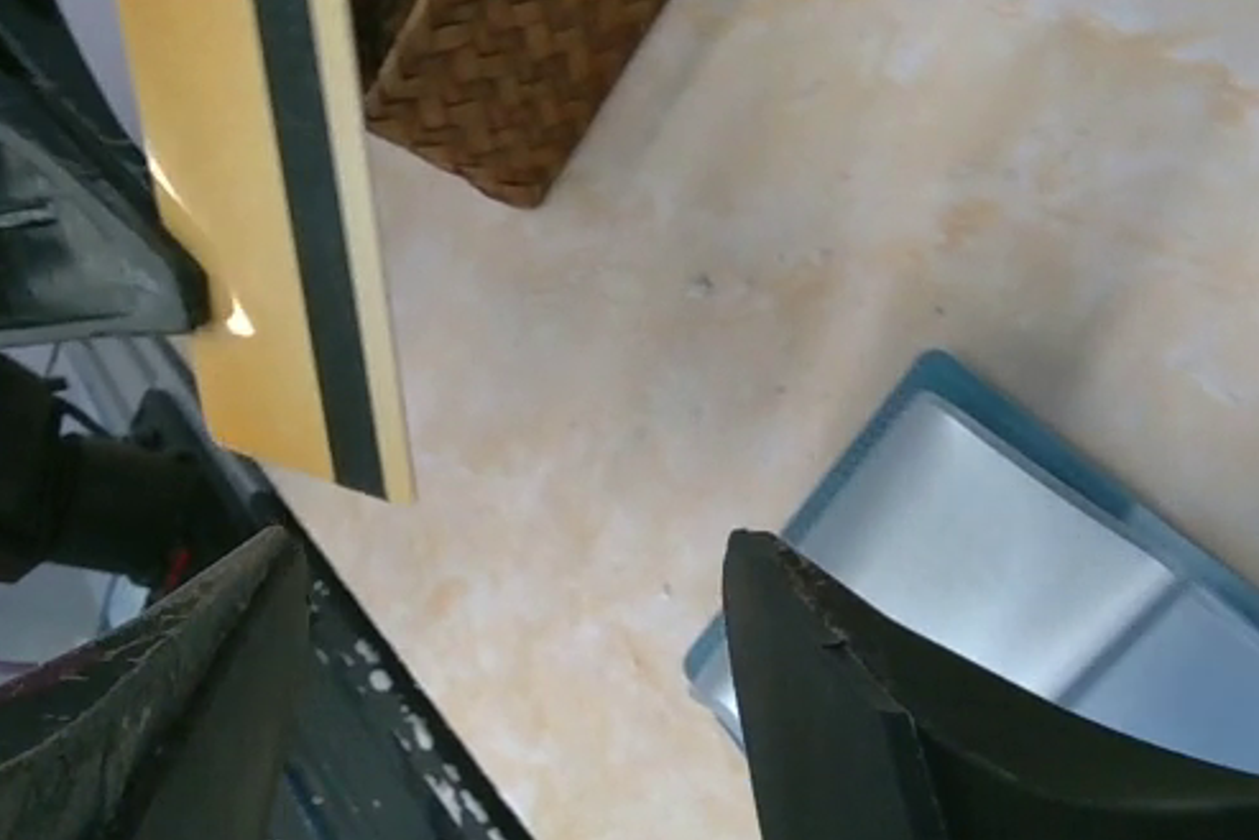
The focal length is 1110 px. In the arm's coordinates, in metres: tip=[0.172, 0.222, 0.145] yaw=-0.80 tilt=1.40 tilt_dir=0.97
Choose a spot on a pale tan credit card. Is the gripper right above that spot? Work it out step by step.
Pale tan credit card: pixel (236, 21)
Going straight down, the gripper lands at: (1000, 683)
Gap right in the image ≈ -0.012 m
Gap up in the image ≈ 0.073 m
Image right, in the arm's axes = (cos(yaw), sin(yaw)) = (cos(-0.80), sin(-0.80)) = (0.697, -0.717)
Image up, in the arm's axes = (-sin(yaw), cos(yaw)) = (0.717, 0.697)
Move = gap right · image right + gap up · image up = -0.012 · (0.697, -0.717) + 0.073 · (0.717, 0.697) = (0.044, 0.059) m
Goal = tip + move = (0.172, 0.222) + (0.044, 0.059) = (0.216, 0.281) m
Distance to move = √(0.044² + 0.059²) = 0.074 m
Lined up (within 0.02 m)? 0.074 ≥ 0.02, so no
